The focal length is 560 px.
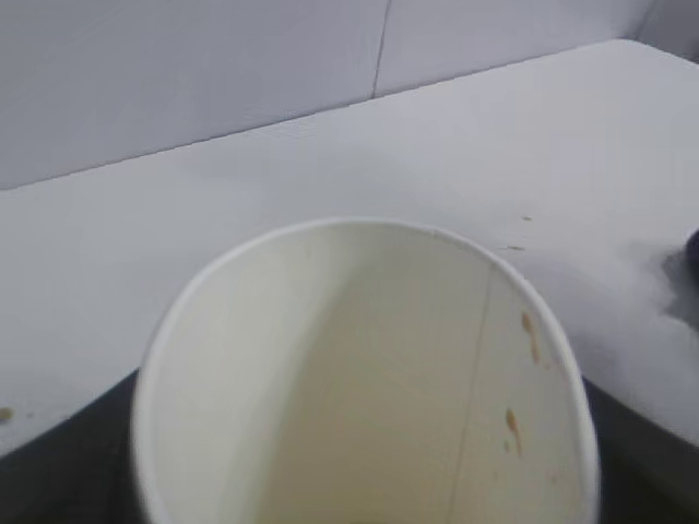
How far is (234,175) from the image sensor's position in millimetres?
379

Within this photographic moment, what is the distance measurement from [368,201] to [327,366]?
0.242 meters

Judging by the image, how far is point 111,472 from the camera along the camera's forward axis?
0.075 metres

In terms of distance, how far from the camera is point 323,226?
12.3 cm

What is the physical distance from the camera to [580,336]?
11.67 inches

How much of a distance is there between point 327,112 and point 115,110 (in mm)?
167

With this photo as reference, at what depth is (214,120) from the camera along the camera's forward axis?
0.408m

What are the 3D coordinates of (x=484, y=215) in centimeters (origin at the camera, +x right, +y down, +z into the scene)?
(8.5, -2.1, 37.4)

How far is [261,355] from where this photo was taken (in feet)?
0.414

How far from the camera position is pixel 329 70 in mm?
443

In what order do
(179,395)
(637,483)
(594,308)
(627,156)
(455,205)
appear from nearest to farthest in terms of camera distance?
(637,483), (179,395), (594,308), (455,205), (627,156)

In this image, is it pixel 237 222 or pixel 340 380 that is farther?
pixel 237 222

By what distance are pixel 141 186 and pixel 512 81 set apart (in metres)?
0.368

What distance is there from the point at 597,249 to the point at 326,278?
0.277 metres

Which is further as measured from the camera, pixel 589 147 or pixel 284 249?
pixel 589 147

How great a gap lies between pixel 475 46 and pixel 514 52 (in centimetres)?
6.8

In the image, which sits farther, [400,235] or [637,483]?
[400,235]

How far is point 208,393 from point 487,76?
511 millimetres

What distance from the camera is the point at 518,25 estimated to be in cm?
55.7

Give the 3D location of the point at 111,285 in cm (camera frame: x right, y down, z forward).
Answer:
(-12.7, 2.0, 29.4)

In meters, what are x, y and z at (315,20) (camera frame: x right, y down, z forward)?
(-0.030, -0.163, 0.404)

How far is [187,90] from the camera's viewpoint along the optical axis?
379 millimetres

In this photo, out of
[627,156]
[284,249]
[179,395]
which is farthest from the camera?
[627,156]
